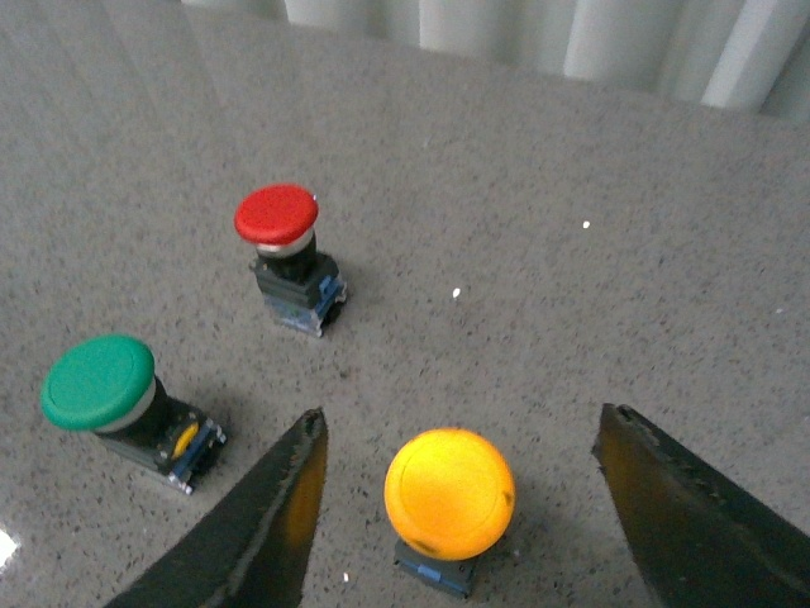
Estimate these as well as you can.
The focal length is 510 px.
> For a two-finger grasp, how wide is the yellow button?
3.9 centimetres
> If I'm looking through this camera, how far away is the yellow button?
14.6 centimetres
